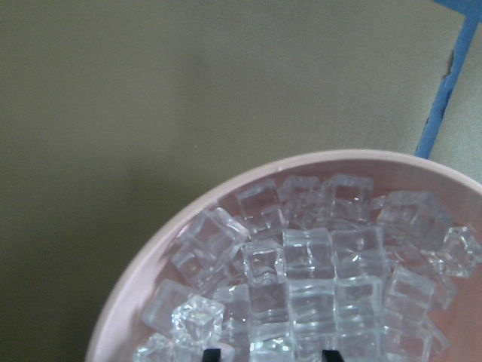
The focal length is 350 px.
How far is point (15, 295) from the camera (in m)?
0.217
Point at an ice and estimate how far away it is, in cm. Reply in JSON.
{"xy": [309, 249], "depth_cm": 17.4}
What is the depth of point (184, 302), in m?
0.174
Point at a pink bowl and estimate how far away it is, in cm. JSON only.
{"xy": [119, 331], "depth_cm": 15.0}
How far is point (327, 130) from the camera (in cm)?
22.6
